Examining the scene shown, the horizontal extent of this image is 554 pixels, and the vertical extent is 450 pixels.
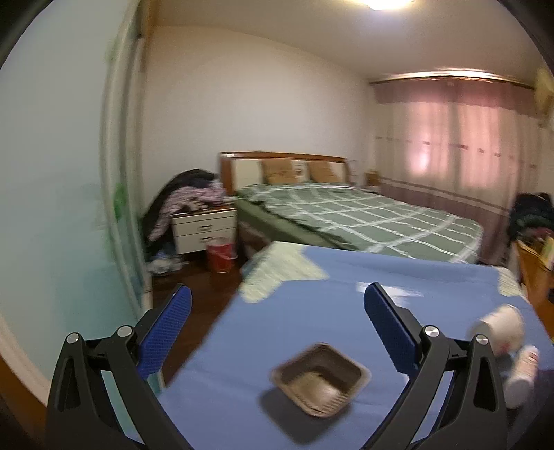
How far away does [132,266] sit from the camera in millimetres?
1148

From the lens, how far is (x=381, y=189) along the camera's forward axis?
319.1 cm

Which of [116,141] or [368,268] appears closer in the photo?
[368,268]

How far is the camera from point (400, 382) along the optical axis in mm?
150

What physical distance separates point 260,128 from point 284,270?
2.284 meters

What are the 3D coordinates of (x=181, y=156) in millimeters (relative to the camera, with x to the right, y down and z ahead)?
(-956, -733, 1947)

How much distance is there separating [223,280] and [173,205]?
30.81 inches

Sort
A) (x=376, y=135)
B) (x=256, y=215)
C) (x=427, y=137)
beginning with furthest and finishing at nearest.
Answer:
1. (x=376, y=135)
2. (x=427, y=137)
3. (x=256, y=215)

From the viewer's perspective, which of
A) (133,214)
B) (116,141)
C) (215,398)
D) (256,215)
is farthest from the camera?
(256,215)

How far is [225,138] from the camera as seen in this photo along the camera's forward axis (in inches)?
83.77

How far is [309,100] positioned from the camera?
249.1 centimetres

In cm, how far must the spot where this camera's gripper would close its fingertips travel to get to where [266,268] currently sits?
25.4

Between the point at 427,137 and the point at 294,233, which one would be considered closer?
the point at 294,233

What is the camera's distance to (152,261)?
5.483 feet

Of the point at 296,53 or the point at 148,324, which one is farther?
the point at 296,53

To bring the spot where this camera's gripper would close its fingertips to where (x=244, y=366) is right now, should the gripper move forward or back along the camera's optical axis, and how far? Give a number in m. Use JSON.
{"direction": "forward", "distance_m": 0.057}

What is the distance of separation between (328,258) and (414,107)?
342.1cm

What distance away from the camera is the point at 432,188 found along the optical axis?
2.428 meters

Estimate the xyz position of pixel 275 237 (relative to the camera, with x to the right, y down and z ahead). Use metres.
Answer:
(0.004, 0.062, 1.463)

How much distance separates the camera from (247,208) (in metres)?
1.872

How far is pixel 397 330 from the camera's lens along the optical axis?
0.069 meters

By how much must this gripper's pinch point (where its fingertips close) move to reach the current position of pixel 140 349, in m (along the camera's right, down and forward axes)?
(-0.048, 0.009, -0.074)

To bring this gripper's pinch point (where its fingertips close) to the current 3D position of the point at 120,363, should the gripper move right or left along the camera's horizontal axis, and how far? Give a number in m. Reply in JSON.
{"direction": "left", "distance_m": 0.049}

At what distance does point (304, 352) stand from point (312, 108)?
2987 millimetres

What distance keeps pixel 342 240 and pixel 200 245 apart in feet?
4.358

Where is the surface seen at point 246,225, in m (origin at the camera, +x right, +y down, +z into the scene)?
(-0.246, -0.030, 1.857)

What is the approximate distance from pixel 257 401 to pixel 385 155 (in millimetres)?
3672
